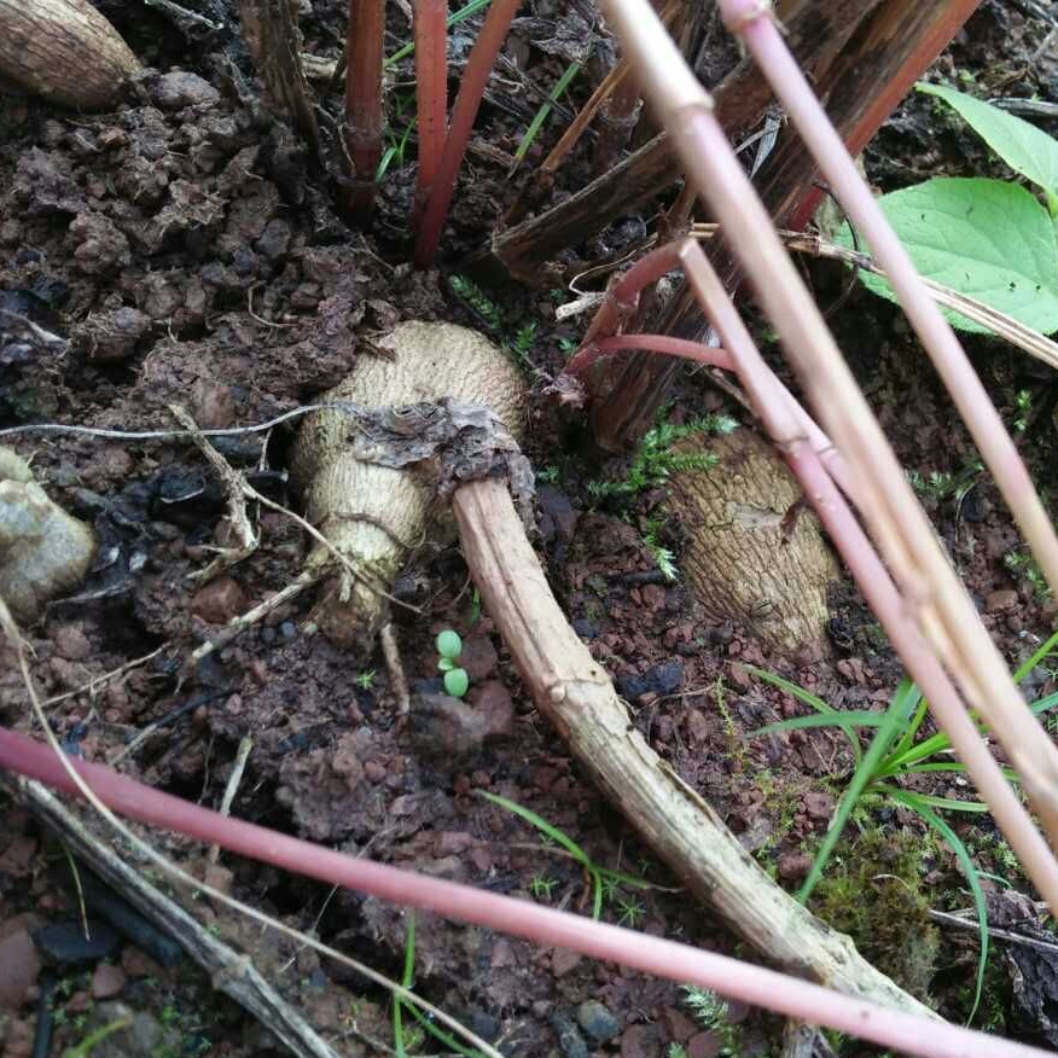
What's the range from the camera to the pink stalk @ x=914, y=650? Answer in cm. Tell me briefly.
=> Approximately 26.0 centimetres.
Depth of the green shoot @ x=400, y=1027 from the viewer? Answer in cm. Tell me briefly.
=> Estimated at 31.4 centimetres.
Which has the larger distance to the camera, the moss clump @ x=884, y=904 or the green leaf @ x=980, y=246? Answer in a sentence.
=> The green leaf is further.
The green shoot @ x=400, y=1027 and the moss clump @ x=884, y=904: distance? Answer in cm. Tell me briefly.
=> Approximately 12.1 centimetres.
